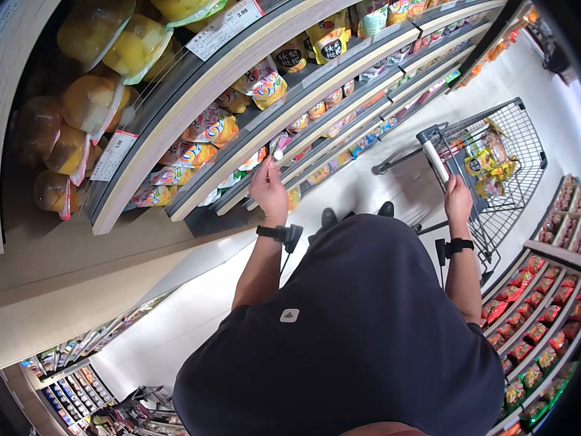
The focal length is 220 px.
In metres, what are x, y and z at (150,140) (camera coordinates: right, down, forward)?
(-0.174, -0.099, 0.229)

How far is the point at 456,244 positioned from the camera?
44.5 centimetres

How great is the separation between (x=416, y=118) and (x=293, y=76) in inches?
48.03

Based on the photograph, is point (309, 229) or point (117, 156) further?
point (309, 229)

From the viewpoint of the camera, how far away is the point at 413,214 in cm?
135.8

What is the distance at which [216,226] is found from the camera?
1074 millimetres

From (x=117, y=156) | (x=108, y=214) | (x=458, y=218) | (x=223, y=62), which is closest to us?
(x=223, y=62)

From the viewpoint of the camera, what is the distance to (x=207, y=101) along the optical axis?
0.774ft

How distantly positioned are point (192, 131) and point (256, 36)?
0.671 feet

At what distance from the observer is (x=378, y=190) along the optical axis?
1.427 m

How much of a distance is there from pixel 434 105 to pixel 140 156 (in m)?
1.711

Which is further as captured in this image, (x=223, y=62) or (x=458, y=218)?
(x=458, y=218)

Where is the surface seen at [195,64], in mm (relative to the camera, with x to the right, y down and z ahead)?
(-111, -190, 209)

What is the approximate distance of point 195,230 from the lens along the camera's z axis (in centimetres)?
84.2

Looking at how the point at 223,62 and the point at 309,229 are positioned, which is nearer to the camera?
the point at 223,62

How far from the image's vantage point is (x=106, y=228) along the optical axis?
11.75 inches

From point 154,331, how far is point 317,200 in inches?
87.87

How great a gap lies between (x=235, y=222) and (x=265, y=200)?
736mm

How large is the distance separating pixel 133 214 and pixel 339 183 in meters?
1.261

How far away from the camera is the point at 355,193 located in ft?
4.793

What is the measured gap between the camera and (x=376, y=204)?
1.438 metres

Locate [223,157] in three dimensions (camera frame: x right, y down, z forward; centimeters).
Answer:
(-14.2, -13.2, 45.5)

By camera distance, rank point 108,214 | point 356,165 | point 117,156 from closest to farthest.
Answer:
1. point 117,156
2. point 108,214
3. point 356,165
